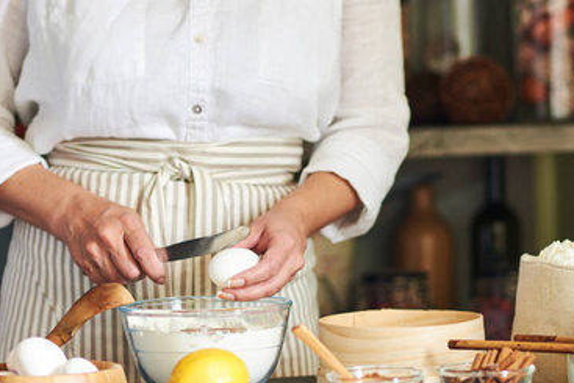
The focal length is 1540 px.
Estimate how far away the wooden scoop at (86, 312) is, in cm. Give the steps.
Endpoints: (45, 338), (126, 288)
Actual span ~ 9.6 cm
Span in the image = sqrt((126 - 45)**2 + (338 - 288)**2) = 95 px
Depth = focal length * actual span / span in the image = 1540 * 9.6 / 95 = 155.6 cm
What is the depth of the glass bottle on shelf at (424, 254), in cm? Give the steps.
Endpoints: (428, 185), (432, 307)
Actual span ~ 23.8 cm
Span in the image = sqrt((432 - 428)**2 + (307 - 185)**2) = 122 px
Depth = focal length * actual span / span in the image = 1540 * 23.8 / 122 = 300.4 cm
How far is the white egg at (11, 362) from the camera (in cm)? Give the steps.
Endpoints: (13, 348), (13, 372)
Actual span ~ 2.3 cm
Span in the image = 372 - 348 = 24 px
Depth = focal length * actual span / span in the image = 1540 * 2.3 / 24 = 147.6 cm
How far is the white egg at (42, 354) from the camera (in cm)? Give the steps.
Endpoints: (10, 360), (67, 360)
Actual span ~ 5.4 cm
Span in the image = 67 - 10 = 57 px
Depth = focal length * actual span / span in the image = 1540 * 5.4 / 57 = 145.9 cm
